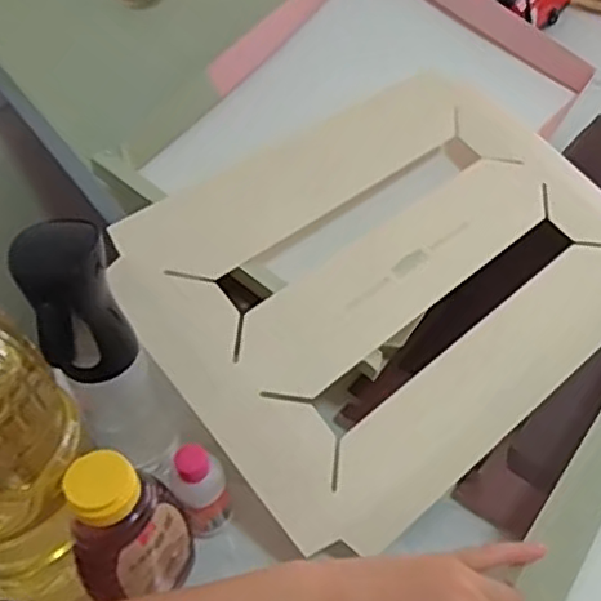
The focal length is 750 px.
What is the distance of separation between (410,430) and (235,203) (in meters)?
0.227

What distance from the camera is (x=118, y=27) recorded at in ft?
2.616

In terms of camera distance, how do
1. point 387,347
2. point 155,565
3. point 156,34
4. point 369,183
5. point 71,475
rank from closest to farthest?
point 71,475 < point 155,565 < point 387,347 < point 369,183 < point 156,34

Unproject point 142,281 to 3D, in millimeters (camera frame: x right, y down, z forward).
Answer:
(-116, -14, 572)

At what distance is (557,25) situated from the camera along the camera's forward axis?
1.019 metres

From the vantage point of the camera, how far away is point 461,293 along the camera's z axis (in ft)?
2.037

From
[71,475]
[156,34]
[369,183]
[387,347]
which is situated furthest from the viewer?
[156,34]

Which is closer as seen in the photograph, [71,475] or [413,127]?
[71,475]

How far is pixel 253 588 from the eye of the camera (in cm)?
42.5

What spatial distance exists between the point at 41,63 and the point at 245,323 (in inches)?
14.38

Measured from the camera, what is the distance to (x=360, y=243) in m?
0.623

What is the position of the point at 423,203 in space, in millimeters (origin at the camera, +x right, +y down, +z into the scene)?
(110, -86, 650)

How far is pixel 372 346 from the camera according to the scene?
58.6cm

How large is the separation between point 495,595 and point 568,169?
0.430 m

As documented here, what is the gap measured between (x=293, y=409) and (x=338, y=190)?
19.7 cm

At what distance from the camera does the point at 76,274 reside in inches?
17.44

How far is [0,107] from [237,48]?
0.278 m

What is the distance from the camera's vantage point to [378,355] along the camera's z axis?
0.584 meters

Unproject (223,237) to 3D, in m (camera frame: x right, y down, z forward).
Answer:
(-0.059, -0.050, 0.599)

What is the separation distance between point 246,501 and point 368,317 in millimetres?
180

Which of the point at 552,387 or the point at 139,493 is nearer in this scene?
the point at 139,493

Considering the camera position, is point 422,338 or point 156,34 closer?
point 422,338

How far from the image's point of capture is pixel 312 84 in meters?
0.716
